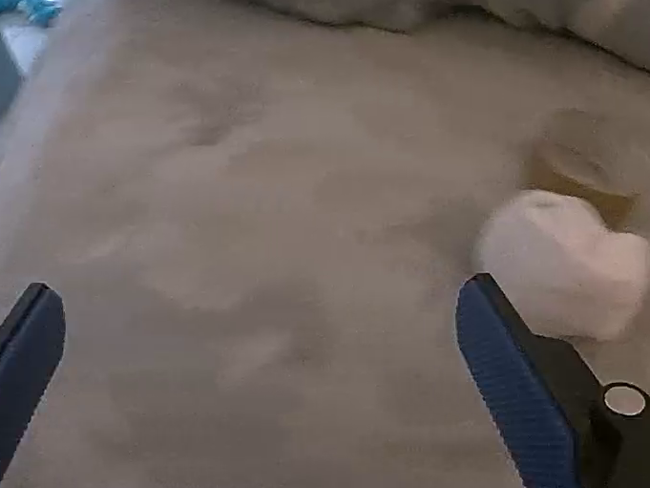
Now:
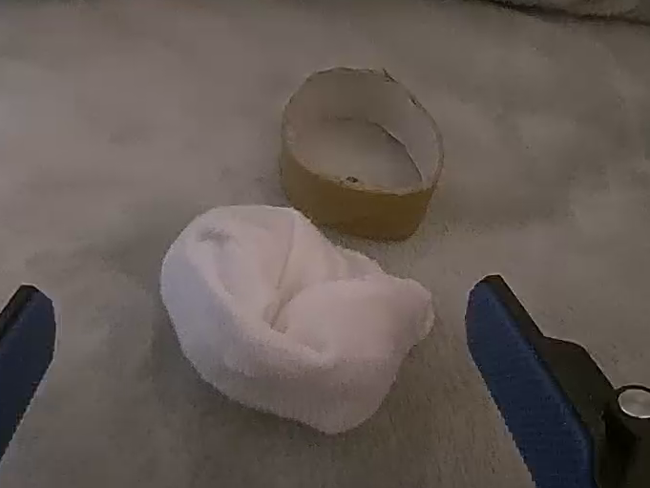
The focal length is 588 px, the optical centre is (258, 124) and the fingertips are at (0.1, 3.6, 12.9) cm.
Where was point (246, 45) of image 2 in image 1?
[484, 86]
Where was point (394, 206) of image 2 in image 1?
[617, 206]
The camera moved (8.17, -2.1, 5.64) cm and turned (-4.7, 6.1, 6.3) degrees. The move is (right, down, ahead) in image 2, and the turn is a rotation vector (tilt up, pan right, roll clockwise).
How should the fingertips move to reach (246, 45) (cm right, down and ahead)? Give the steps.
Same point in image 1: (484, 86)
Lens distortion: too large to triangulate
Depth ≈ 22.2 cm
Right of the camera = (x - centre x) · depth / focal length = (246 - 258) · 22.2 / 588 = -0.5 cm
Down from the camera = (y - centre y) · depth / focal length = (45 - 124) · 22.2 / 588 = -3.0 cm
Offset = (right, down, depth) - fingertips = (-0.5, -3.0, 22.2) - (0.1, 3.6, 12.9) = (-0.6, -6.6, 9.3) cm
Between the fingers? no
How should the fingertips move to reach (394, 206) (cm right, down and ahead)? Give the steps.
Same point in image 1: (617, 206)
Lens distortion: too large to triangulate
Depth ≈ 15.3 cm
Right of the camera = (x - centre x) · depth / focal length = (394 - 258) · 15.3 / 588 = 3.5 cm
Down from the camera = (y - centre y) · depth / focal length = (206 - 124) · 15.3 / 588 = 2.1 cm
Offset = (right, down, depth) - fingertips = (3.5, 2.1, 15.3) - (0.1, 3.6, 12.9) = (3.4, -1.5, 2.4) cm
Between the fingers? no
